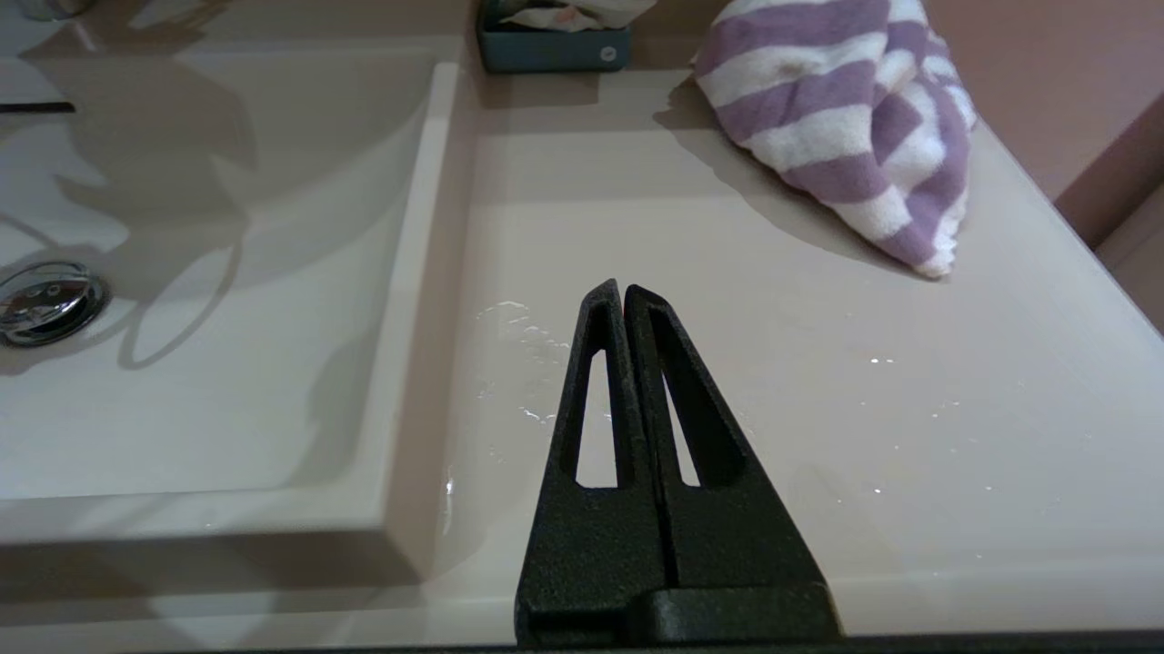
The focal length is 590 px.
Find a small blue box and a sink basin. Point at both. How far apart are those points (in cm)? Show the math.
Small blue box: at (519, 48), depth ≈ 42.7 cm
Sink basin: at (232, 180), depth ≈ 41.1 cm
Difference in the image plane ≈ 22.5 cm
Depth difference = 42.7 − 41.1 = 1.6 cm
Straight-line distance = √(difference in the image plane² + depth difference²) = √(22.5² + 1.6²) = 22.6 cm
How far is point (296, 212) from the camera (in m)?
0.407
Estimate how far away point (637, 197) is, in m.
0.373
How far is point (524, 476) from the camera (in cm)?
26.3
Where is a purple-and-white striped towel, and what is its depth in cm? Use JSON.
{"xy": [826, 75], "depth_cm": 32.3}
